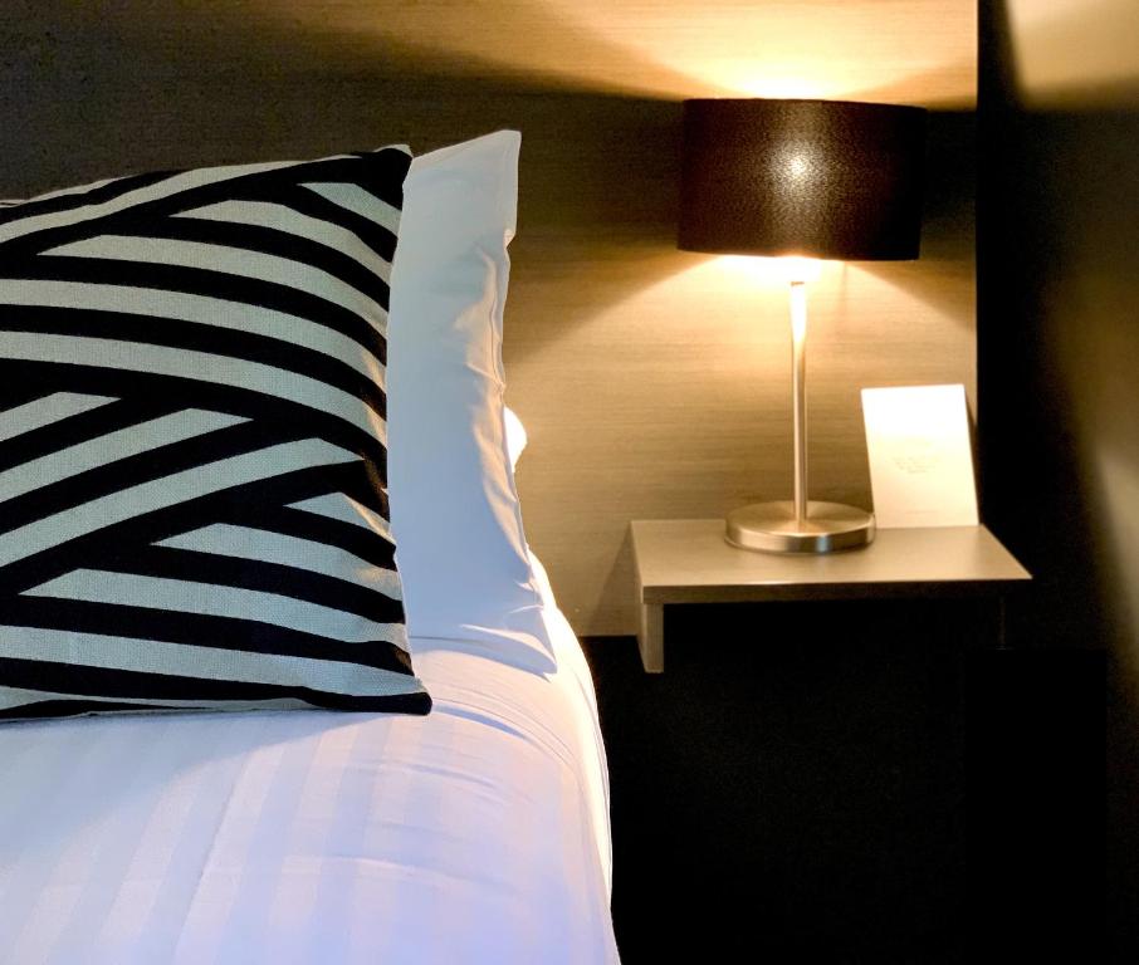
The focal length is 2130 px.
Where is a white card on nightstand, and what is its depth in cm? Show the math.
Position in the image: (920, 456)
Endpoints: (907, 387), (933, 525)
Span in pixels = sqrt((933 - 907)**2 + (525 - 387)**2) = 140 px
Real span ~ 15.2 cm
Distance from the camera = focal length * real span / span in pixels = 2130 * 15.2 / 140 = 231.3 cm
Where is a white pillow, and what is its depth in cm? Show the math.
Position in the image: (459, 402)
Endpoints: (448, 150), (467, 636)
Span in pixels = sqrt((467 - 448)**2 + (636 - 150)**2) = 486 px
Real span ~ 42.2 cm
Distance from the camera = focal length * real span / span in pixels = 2130 * 42.2 / 486 = 185.0 cm
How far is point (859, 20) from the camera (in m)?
2.23
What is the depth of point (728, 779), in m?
2.35
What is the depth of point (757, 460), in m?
2.33
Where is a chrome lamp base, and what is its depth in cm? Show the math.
Position in the image: (798, 532)
Endpoints: (724, 528), (873, 528)
Span in pixels = 873 - 724 = 149 px
Real span ~ 15.4 cm
Distance from the camera = focal length * real span / span in pixels = 2130 * 15.4 / 149 = 220.1 cm
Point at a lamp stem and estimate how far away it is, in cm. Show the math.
Position in the image: (798, 393)
Endpoints: (798, 280), (801, 522)
Span in pixels = sqrt((801 - 798)**2 + (522 - 280)**2) = 242 px
Real span ~ 24.9 cm
Distance from the camera = focal length * real span / span in pixels = 2130 * 24.9 / 242 = 219.2 cm
